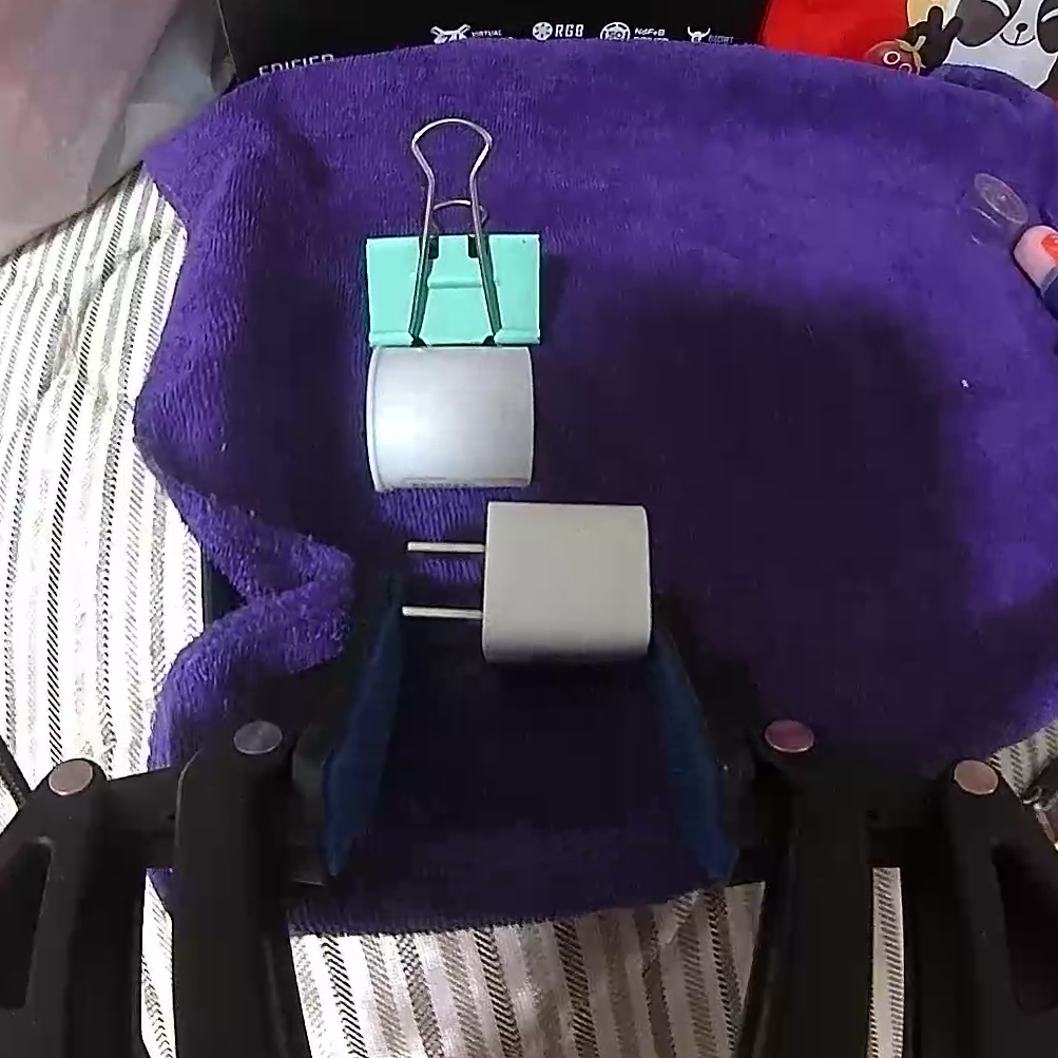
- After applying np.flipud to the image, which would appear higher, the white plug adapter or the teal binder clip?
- The white plug adapter.
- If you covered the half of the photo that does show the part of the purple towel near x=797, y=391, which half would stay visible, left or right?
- Left.
